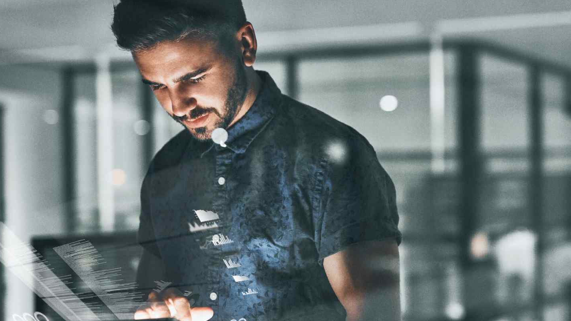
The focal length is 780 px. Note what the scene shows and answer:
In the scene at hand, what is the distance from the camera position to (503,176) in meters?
1.44

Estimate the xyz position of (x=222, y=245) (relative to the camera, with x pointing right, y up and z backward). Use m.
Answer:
(-0.12, -0.16, -1.50)

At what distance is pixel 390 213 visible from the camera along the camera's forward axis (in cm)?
146

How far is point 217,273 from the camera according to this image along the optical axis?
1506 millimetres

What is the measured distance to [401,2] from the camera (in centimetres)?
151

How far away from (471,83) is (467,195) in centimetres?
22

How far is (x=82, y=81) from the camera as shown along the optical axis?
1663mm

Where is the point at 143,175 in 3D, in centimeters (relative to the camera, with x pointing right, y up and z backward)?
(-28, -3, -160)

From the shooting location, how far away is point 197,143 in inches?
60.0

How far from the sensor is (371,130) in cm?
147

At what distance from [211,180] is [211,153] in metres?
0.05

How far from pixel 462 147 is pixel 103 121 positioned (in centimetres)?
73

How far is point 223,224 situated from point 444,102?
484 millimetres

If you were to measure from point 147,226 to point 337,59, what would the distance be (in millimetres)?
500

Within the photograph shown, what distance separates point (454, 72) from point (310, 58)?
0.28 metres

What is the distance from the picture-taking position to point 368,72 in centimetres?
150

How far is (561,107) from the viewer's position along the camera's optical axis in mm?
1398

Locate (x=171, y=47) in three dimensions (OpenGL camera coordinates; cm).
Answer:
(-22, 22, -152)
